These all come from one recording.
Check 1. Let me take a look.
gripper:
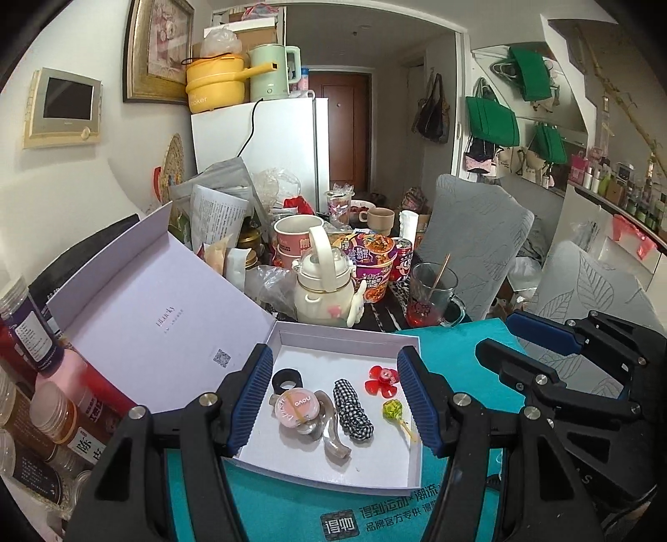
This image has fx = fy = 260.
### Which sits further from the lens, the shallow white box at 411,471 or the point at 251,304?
the point at 251,304

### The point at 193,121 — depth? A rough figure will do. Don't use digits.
six hundred eighty-seven millimetres

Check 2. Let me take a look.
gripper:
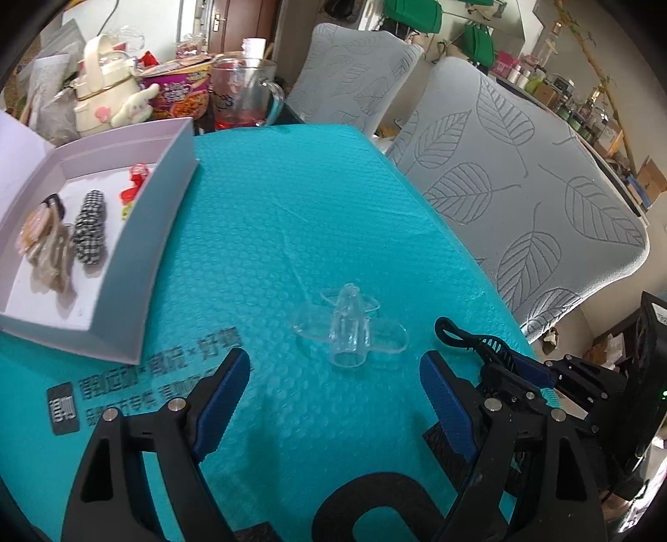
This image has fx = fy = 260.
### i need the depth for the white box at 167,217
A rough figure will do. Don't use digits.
one hundred seventy-five millimetres

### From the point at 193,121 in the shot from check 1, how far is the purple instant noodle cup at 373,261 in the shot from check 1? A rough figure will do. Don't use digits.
eight hundred sixteen millimetres

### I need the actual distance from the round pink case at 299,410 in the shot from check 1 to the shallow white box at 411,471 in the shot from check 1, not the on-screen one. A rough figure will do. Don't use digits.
one hundred fifty-six millimetres

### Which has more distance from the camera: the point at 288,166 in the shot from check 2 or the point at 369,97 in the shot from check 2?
the point at 369,97 in the shot from check 2

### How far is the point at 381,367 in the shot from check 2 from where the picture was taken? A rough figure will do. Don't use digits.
one hundred sixty-four millimetres

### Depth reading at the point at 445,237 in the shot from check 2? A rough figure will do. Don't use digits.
two hundred forty millimetres

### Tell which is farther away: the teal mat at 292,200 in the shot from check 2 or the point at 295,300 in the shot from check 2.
the teal mat at 292,200 in the shot from check 2

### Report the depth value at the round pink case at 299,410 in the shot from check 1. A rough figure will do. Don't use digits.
two hundred seventy-six millimetres

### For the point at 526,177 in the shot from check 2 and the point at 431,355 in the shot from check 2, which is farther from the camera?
the point at 526,177 in the shot from check 2

